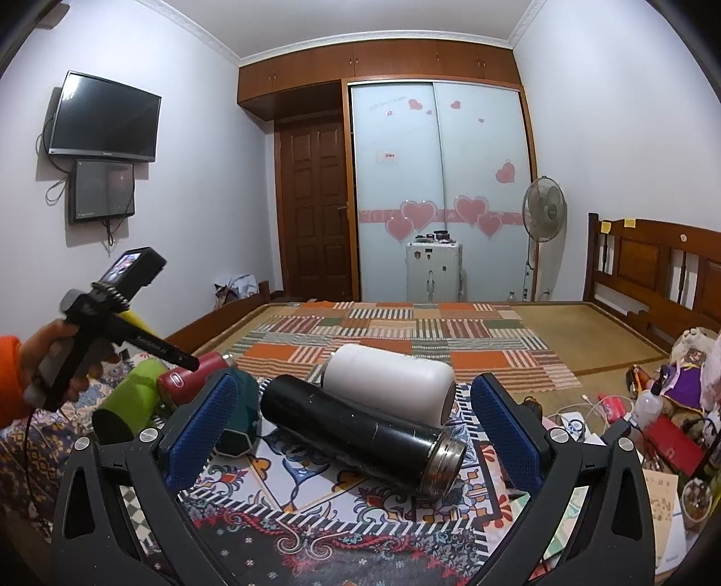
Measure how far the pedestal fan at (544,212) and the patchwork blanket at (406,343) are from each other. I need it in meters.
1.30 metres
How far does the camera sit from pixel (495,93), in meters?
1.62 metres
What distance is there between the wooden door at (316,208) and the sliding-door wardrobe at (440,189), in meters?
1.31 metres
Looking at this photo, what's the depth of the wooden door at (316,208), in meters?
2.75 metres
Is the pedestal fan at (544,212) less than 3 metres out from the lens? Reply YES or NO.
YES
